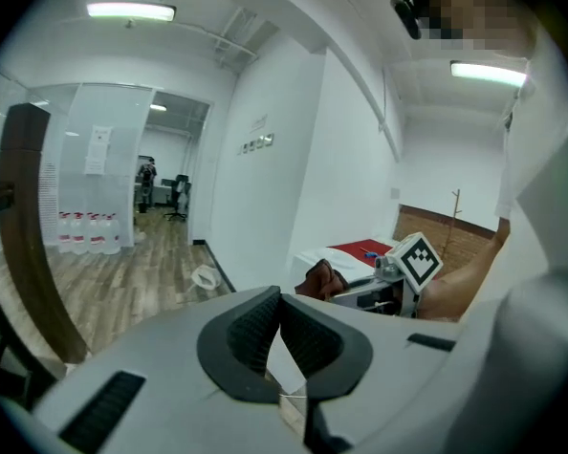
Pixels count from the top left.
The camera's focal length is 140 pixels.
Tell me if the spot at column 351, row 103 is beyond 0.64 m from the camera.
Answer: yes
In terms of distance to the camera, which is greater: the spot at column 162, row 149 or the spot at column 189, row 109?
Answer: The spot at column 162, row 149 is farther.
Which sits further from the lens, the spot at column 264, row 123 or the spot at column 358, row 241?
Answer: The spot at column 358, row 241 is farther.
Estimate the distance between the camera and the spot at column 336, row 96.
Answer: Looks like 0.70 m.
